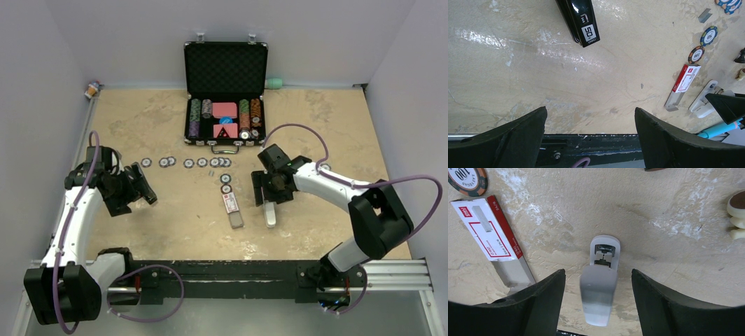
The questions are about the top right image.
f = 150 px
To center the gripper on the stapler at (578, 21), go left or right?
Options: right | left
left
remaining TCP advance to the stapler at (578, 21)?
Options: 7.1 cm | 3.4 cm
7.1 cm
